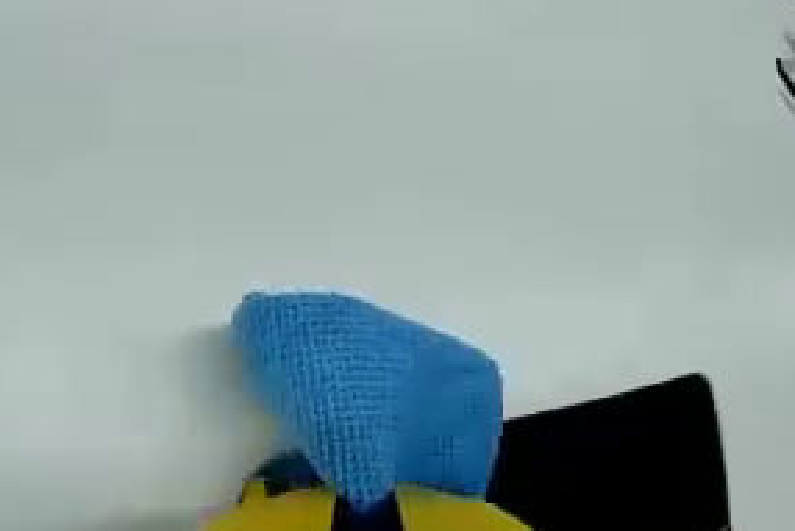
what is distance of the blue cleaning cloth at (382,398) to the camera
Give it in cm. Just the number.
12.0
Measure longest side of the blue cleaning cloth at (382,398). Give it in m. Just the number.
0.063
